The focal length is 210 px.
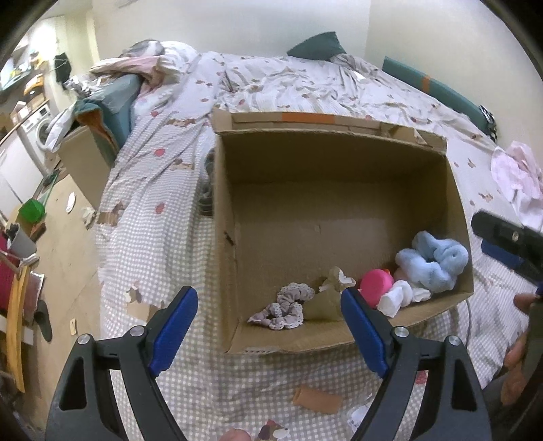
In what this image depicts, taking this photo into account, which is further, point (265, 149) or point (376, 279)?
point (376, 279)

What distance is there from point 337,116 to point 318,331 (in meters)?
0.352

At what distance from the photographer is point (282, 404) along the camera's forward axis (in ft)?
0.531

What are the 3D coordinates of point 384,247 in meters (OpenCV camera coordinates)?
(0.160, 0.024, 0.260)

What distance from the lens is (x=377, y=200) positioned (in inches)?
10.91

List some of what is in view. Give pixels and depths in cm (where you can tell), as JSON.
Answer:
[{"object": "pink garment", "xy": [519, 176]}, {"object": "small tan roll", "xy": [317, 400], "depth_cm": 15.6}, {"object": "pale patterned scrunchie", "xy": [283, 307], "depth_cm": 22.2}]

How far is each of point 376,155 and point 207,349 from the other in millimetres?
288

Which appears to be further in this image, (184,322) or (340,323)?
(340,323)

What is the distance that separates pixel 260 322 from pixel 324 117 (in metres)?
0.345

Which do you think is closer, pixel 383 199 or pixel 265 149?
pixel 265 149

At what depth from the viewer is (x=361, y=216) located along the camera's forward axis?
270 mm

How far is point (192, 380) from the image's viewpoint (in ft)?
0.569

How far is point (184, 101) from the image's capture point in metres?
0.479

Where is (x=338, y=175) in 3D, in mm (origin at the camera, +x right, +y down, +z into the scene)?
(92, -73, 259)

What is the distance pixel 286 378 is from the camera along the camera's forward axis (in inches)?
6.96

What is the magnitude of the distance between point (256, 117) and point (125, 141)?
320mm

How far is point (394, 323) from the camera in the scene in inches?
6.10

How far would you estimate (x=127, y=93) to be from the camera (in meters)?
0.351
